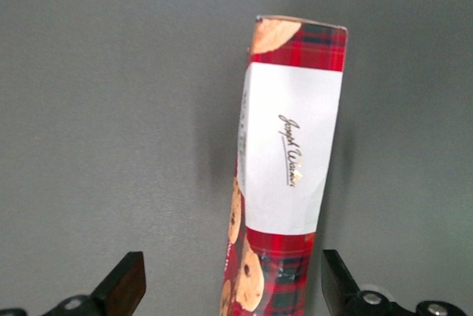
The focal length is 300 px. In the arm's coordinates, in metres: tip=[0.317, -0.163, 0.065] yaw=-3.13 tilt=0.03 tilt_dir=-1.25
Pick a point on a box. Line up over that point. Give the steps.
Box: at (290, 150)
Spot straight below the gripper: (230, 248)
Error right in the image ≈ 0.031 m
Error up in the image ≈ 0.056 m
Image right, in the arm's axes = (cos(yaw), sin(yaw)) = (cos(-3.13), sin(-3.13)) = (-1.000, -0.012)
Image up, in the arm's axes = (-sin(yaw), cos(yaw)) = (0.012, -1.000)
Move = error right * image right + error up * image up = 0.031 * (-1.000, -0.012) + 0.056 * (0.012, -1.000) = (-0.030, -0.056) m
New position = tip + move = (0.317, -0.163) + (-0.030, -0.056) = (0.287, -0.219) m
Distance to move = sqrt((-0.030)^2 + (-0.056)^2) = 0.064 m
Lined up before the move (within 0.02 m)? 0.064 >= 0.02, so no
